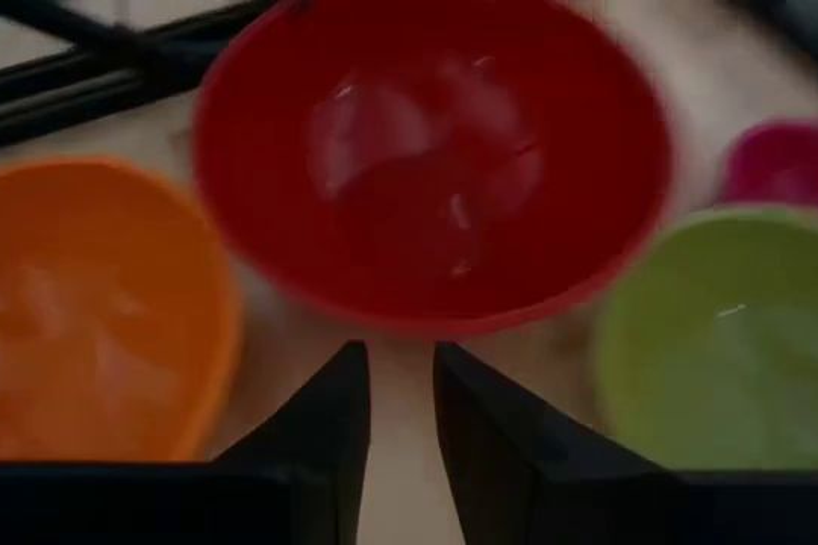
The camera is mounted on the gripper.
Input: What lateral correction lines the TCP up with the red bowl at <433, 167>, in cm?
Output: Right by 4.2 centimetres
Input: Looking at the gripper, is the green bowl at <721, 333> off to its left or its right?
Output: Right
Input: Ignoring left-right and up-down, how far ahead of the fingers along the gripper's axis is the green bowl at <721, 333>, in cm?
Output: 17.3 centimetres
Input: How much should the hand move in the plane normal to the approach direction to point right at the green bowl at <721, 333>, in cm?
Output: Right by 21.6 centimetres, down by 8.4 centimetres
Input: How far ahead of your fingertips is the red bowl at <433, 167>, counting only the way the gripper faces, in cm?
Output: 23.7 centimetres
